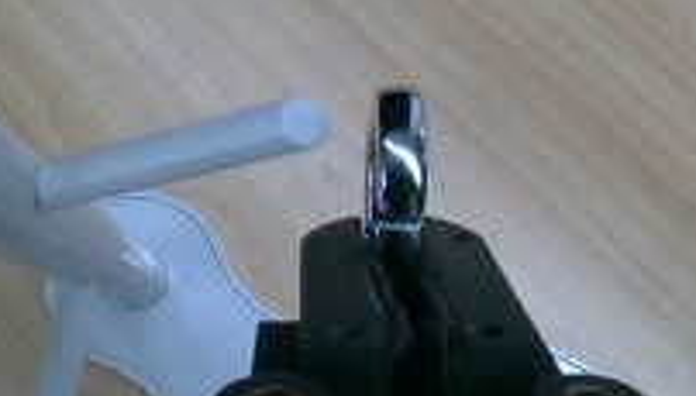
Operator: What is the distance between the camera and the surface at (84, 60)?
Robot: 0.270 m
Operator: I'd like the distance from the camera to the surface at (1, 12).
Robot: 0.272 m
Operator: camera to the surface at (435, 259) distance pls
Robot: 0.097 m
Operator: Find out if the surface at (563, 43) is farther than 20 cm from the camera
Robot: yes
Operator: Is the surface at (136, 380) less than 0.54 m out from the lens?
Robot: yes
